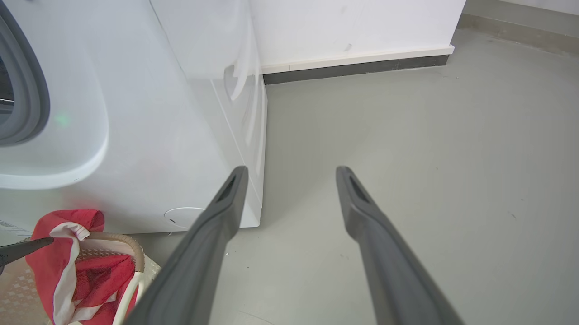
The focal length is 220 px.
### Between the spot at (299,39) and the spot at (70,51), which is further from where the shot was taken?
The spot at (299,39).

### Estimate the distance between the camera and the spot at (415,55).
779 mm.

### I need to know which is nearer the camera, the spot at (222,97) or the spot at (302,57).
The spot at (222,97).

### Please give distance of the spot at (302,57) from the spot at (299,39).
62 mm.

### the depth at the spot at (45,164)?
320 mm.

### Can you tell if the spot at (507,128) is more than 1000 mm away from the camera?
No.

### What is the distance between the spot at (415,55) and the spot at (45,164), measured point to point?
1012 mm.

